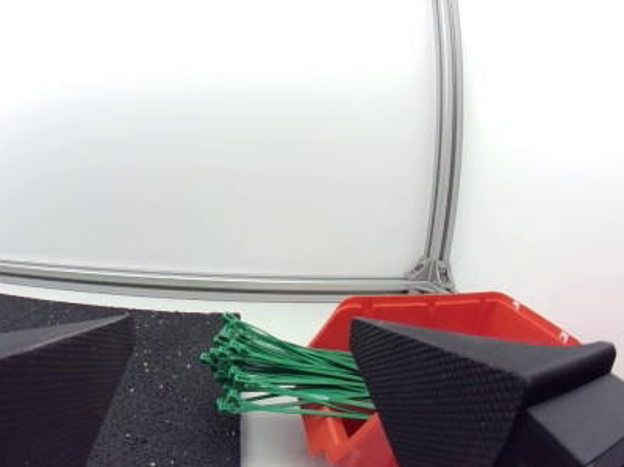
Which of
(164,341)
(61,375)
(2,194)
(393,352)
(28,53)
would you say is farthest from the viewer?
(2,194)

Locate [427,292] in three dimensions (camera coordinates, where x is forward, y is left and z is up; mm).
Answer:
(643, -221, -110)

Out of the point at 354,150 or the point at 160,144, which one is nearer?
the point at 160,144

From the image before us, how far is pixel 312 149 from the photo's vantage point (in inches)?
24.18

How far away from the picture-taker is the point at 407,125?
637 mm

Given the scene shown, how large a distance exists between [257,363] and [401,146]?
0.507 meters

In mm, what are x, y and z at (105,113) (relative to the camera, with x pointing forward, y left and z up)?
(527, 357, 218)

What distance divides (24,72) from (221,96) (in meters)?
0.411

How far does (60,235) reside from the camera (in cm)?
55.5

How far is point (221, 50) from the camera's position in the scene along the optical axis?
545 millimetres

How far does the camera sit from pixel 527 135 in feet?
1.432

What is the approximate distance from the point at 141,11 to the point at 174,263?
0.478 m

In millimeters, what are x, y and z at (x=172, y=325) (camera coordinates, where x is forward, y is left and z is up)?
(450, 188, -128)

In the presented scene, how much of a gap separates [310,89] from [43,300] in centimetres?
58.1

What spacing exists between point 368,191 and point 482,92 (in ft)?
0.924

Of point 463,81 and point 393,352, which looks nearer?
point 393,352

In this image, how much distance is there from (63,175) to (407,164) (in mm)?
649

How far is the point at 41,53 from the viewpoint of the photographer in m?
0.468

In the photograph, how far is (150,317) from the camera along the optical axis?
18.16 inches

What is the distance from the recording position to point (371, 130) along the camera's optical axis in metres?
0.626

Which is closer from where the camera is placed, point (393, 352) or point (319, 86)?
point (393, 352)

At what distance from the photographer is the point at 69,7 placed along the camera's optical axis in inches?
18.02

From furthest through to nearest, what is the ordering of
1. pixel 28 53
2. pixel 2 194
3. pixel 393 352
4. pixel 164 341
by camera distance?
pixel 2 194
pixel 28 53
pixel 164 341
pixel 393 352
